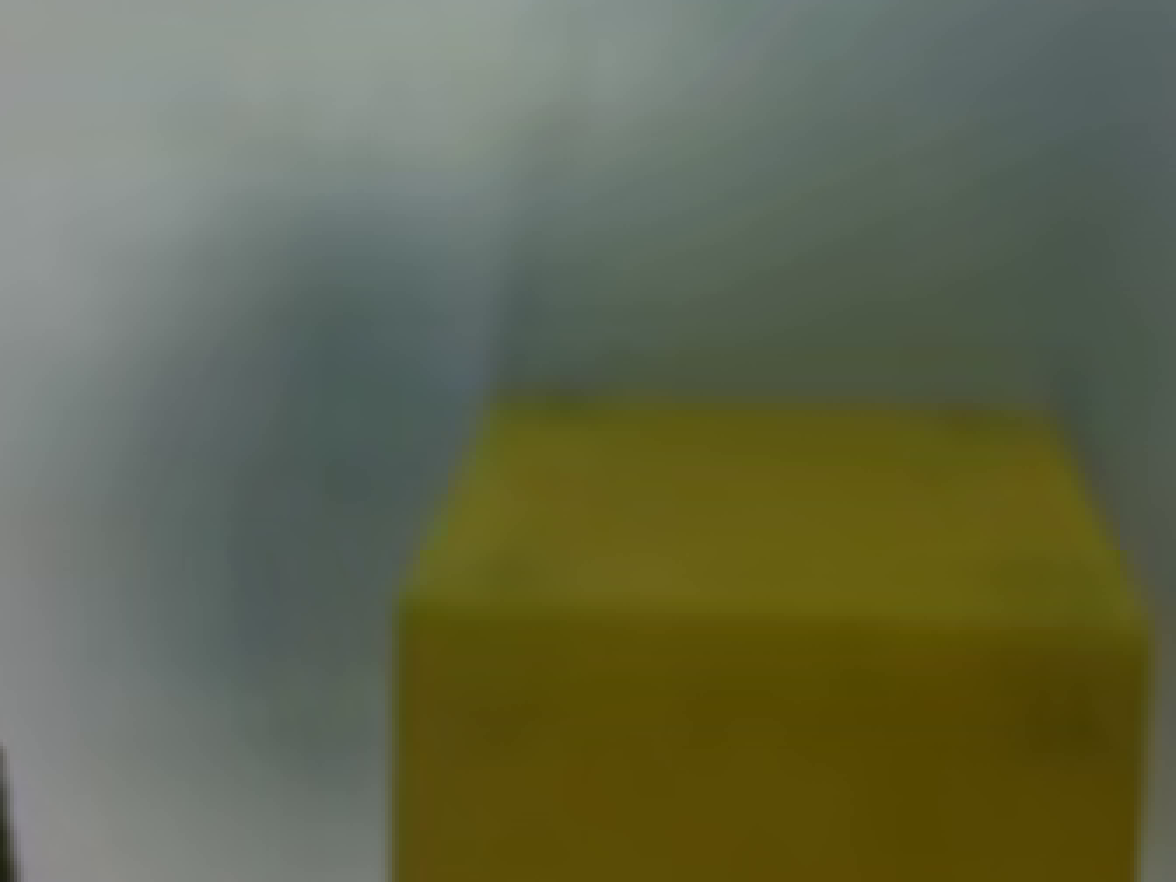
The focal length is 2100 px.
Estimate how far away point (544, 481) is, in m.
0.135
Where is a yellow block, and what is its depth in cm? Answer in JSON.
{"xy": [778, 687], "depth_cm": 11.3}
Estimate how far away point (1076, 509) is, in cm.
13.3
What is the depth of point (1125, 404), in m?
0.146
